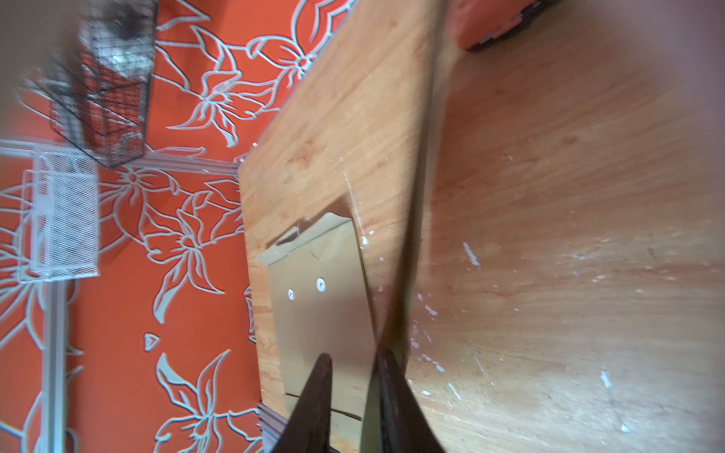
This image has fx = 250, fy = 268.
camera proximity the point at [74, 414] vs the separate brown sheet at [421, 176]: the separate brown sheet at [421, 176]
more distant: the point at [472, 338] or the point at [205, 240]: the point at [205, 240]
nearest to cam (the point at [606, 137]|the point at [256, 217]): the point at [606, 137]
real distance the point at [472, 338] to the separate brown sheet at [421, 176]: 18.7 centimeters
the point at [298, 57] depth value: 54.6 centimeters
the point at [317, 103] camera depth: 50.1 centimeters
